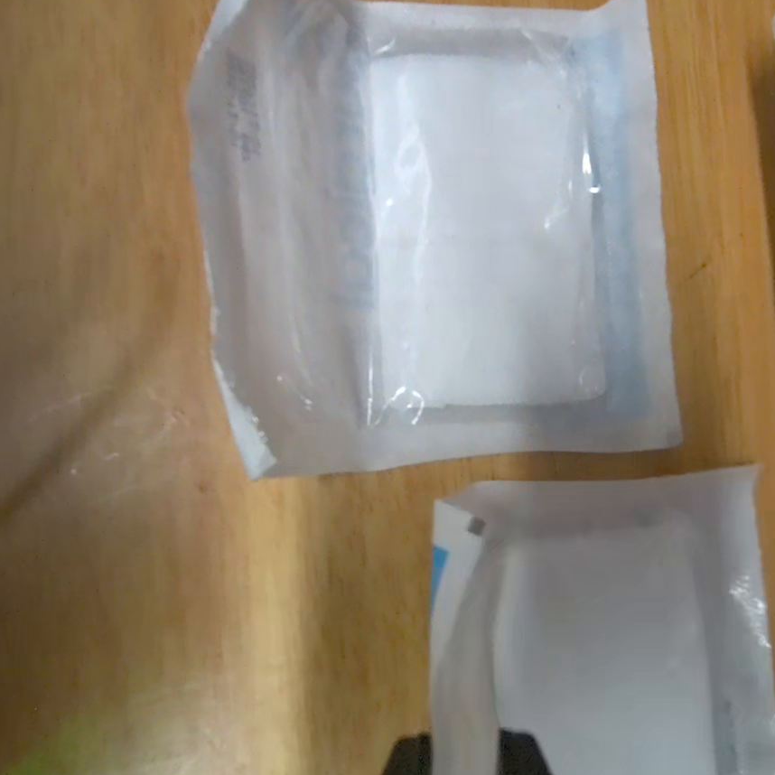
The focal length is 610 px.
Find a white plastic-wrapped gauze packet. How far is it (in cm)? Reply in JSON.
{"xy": [428, 161], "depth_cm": 13.6}
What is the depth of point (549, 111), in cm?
14.1
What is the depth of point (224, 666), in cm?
12.5
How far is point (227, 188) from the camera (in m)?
0.12
